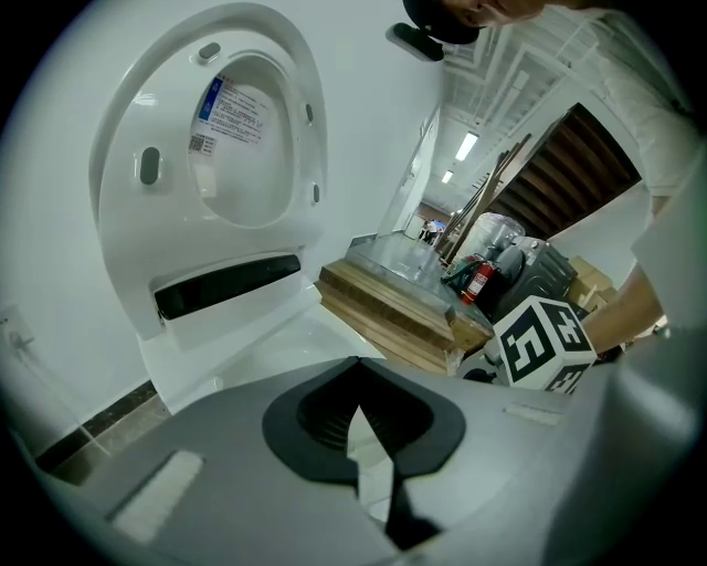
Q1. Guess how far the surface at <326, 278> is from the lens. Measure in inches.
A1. 44in

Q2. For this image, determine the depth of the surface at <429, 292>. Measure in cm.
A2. 124cm

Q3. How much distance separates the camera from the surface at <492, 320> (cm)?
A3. 122cm

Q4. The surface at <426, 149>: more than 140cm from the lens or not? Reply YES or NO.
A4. YES

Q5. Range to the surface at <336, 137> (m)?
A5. 0.55m

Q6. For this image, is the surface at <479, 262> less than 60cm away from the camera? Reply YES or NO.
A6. NO

